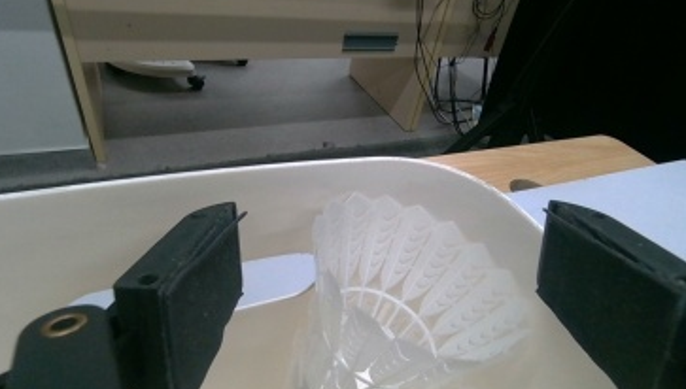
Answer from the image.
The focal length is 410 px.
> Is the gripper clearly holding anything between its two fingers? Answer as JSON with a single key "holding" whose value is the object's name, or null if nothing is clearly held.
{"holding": null}
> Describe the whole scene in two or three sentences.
Two dark gripper fingers reach in from the left and right over a white, round-cornered container, with a white plastic shuttlecock between them. Behind the container is a grey floor with a pale desk, some hanging cables and part of a wheeled base. A wooden surface with something white on it can be seen at the right.
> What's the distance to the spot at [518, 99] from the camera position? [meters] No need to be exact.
1.4 m
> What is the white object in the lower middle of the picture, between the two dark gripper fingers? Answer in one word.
Shuttlecock
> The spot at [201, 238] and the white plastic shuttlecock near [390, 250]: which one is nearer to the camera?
The spot at [201, 238]
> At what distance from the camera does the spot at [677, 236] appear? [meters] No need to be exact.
0.4 m
